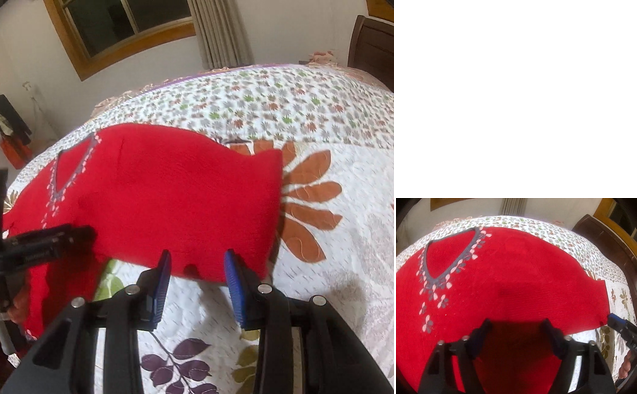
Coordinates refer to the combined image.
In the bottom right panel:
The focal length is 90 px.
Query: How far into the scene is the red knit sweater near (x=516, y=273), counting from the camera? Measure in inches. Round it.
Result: ~6 inches
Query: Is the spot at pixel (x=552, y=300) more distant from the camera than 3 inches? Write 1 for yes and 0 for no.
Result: 1
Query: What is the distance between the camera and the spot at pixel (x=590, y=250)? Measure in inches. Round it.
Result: ~9 inches
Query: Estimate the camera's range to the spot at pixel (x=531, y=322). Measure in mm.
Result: ~125 millimetres
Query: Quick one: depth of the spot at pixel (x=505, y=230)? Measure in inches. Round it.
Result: ~7 inches
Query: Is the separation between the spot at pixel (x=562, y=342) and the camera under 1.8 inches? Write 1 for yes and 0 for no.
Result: 0
